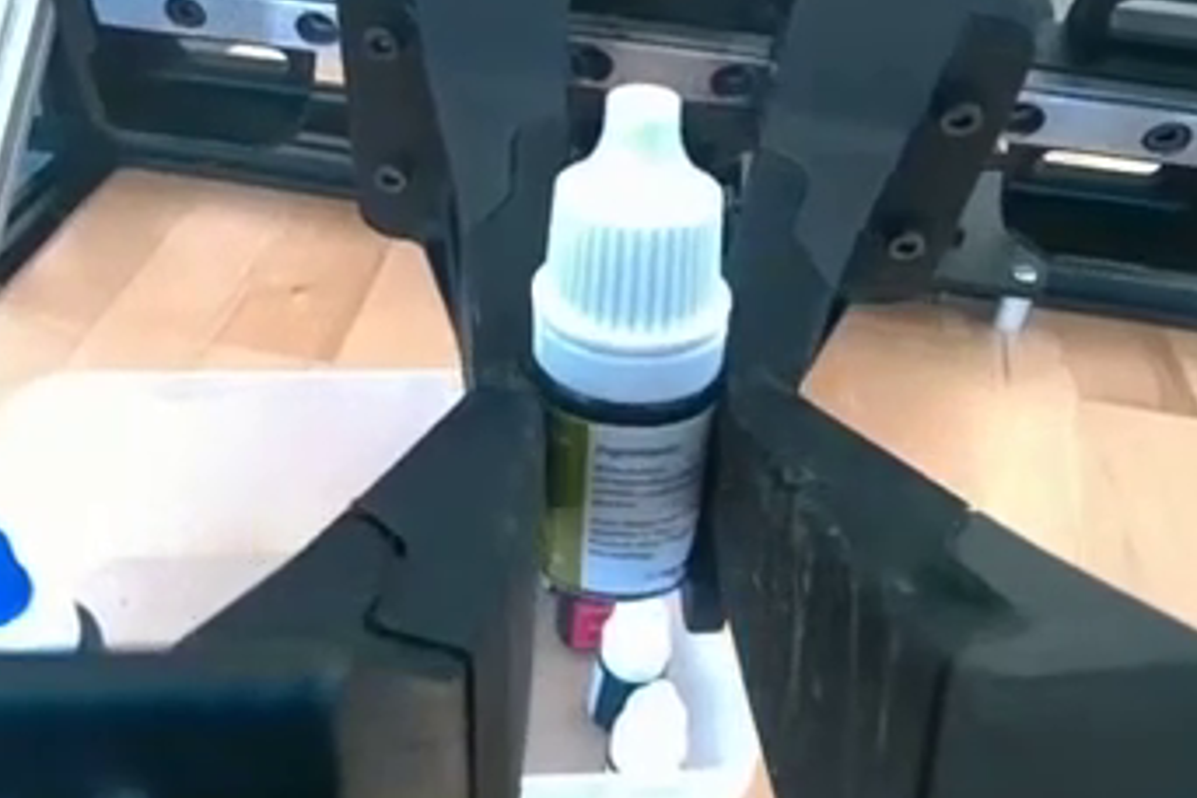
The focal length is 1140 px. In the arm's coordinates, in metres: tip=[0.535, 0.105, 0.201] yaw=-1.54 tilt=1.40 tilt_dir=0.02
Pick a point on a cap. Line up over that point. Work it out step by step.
Cap: at (635, 278)
Going straight down, the gripper lands at: (637, 428)
Error right in the image: about -0.003 m
Error up in the image: about -0.006 m (measured in the arm's xy plane; from this camera angle, the point appears above the landing spot)
Image right, in the arm's axes = (cos(yaw), sin(yaw)) = (cos(-1.54), sin(-1.54)) = (0.031, -1.000)
Image up, in the arm's axes = (-sin(yaw), cos(yaw)) = (1.000, 0.031)
Move = error right * image right + error up * image up = -0.003 * (0.031, -1.000) + (-0.006) * (1.000, 0.031) = (-0.006, 0.003) m
Goal = tip + move = (0.535, 0.105) + (-0.006, 0.003) = (0.529, 0.108) m
Distance to move = sqrt((-0.006)^2 + 0.003^2) = 0.007 m
Lined up already (within 0.02 m)? 0.007 < 0.02, so yes
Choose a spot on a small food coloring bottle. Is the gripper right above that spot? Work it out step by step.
Small food coloring bottle: at (635, 400)
Going straight down, the gripper lands at: (637, 428)
Error right in the image: about -0.002 m
Error up in the image: about -0.008 m (measured in the arm's xy plane; from this camera angle, the point appears above the landing spot)
Image right, in the arm's axes = (cos(yaw), sin(yaw)) = (cos(-1.54), sin(-1.54)) = (0.031, -1.000)
Image up, in the arm's axes = (-sin(yaw), cos(yaw)) = (1.000, 0.031)
Move = error right * image right + error up * image up = -0.002 * (0.031, -1.000) + (-0.008) * (1.000, 0.031) = (-0.008, 0.002) m
Goal = tip + move = (0.535, 0.105) + (-0.008, 0.002) = (0.527, 0.107) m
Distance to move = sqrt((-0.008)^2 + 0.002^2) = 0.008 m
Lined up (within 0.02 m)? 0.008 < 0.02, so yes
